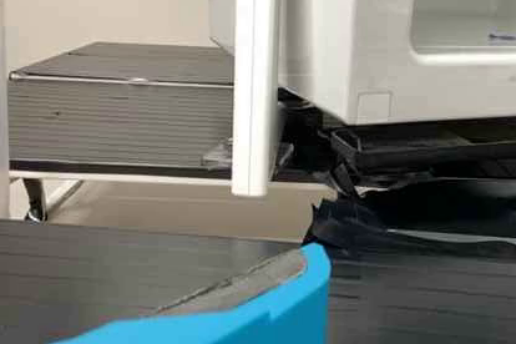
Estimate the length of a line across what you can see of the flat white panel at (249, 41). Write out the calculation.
Actual span ≈ 2.1 cm
Opposite edges: (234, 41), (278, 42)
Apparent span = √((278 − 234)² + (42 − 41)²) = 44 px
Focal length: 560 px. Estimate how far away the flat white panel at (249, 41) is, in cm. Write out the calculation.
Depth = focal length × actual span / apparent span = 560 × 2.1 / 44 = 26.7 cm
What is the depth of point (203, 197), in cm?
36.1
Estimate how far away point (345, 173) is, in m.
0.36
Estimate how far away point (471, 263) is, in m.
0.27
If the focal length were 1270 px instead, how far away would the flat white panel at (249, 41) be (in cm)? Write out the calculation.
Depth = focal length × actual span / apparent span = 1270 × 2.1 / 44 = 60.6 cm
